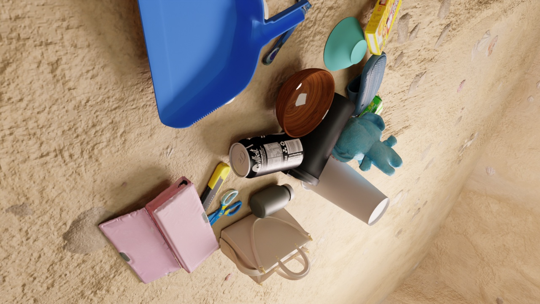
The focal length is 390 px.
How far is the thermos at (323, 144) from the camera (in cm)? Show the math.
Opposite edges: (340, 94), (298, 179)
Actual span across the view ≈ 22.1 cm
Span in pixels = √((340 - 298)² + (179 - 94)²) = 95 px
Distance from the camera = focal length · actual span / span in pixels = 390 · 22.1 / 95 = 90.7 cm
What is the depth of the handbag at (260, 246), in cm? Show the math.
Opposite edges: (219, 240), (312, 240)
Actual span across the view ≈ 22.1 cm
Span in pixels = 312 - 219 = 93 px
Distance from the camera = focal length · actual span / span in pixels = 390 · 22.1 / 93 = 92.7 cm
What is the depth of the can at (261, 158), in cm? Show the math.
Opposite edges: (229, 162), (303, 147)
Actual span across the view ≈ 15.5 cm
Span in pixels = √((303 - 229)² + (162 - 147)²) = 76 px
Distance from the camera = focal length · actual span / span in pixels = 390 · 15.5 / 76 = 79.5 cm
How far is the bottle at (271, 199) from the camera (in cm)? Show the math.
Opposite edges: (251, 210), (292, 188)
Actual span across the view ≈ 11.3 cm
Span in pixels = √((292 - 251)² + (210 - 188)²) = 47 px
Distance from the camera = focal length · actual span / span in pixels = 390 · 11.3 / 47 = 93.8 cm
